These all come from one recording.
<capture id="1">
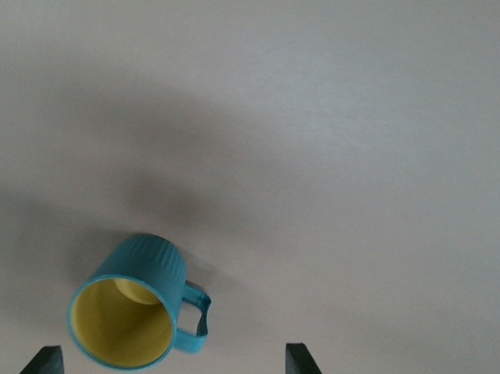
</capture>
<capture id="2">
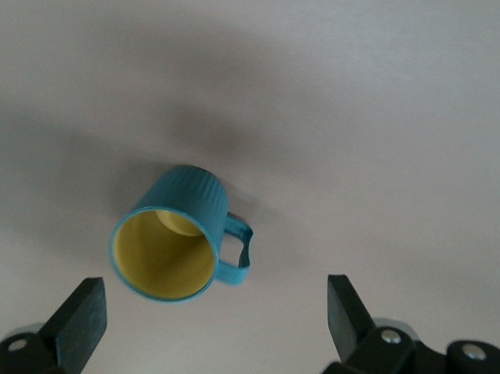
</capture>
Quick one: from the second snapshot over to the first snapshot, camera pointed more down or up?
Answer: up
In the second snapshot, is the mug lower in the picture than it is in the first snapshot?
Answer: no
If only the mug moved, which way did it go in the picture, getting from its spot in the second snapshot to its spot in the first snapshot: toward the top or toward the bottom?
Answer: toward the bottom
